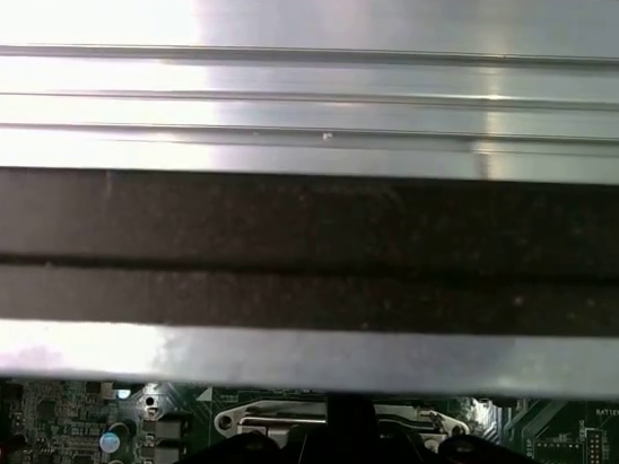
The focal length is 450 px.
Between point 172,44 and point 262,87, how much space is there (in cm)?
5.1

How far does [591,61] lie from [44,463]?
0.308 metres

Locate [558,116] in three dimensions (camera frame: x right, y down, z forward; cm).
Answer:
(12.6, -5.8, 22.2)

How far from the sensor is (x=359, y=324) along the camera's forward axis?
3.9cm

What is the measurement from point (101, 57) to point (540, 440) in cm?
26.8

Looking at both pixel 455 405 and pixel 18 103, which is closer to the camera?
pixel 455 405

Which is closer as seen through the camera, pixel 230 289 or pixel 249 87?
pixel 230 289

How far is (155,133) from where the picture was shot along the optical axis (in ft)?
0.753

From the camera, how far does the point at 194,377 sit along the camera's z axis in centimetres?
3.9

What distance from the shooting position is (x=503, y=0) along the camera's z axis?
21.9 centimetres

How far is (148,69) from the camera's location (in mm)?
226

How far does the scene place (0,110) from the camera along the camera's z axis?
22.8cm

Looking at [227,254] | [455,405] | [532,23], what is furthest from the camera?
[532,23]

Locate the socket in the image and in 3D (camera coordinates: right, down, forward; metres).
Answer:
[295,419], at (-0.006, 0.075, 0.180)

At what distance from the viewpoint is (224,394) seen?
0.184 meters

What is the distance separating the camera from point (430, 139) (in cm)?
22.6

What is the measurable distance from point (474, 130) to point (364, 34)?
7.4 centimetres

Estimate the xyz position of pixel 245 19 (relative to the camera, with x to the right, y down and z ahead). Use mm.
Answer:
(-32, -107, 223)
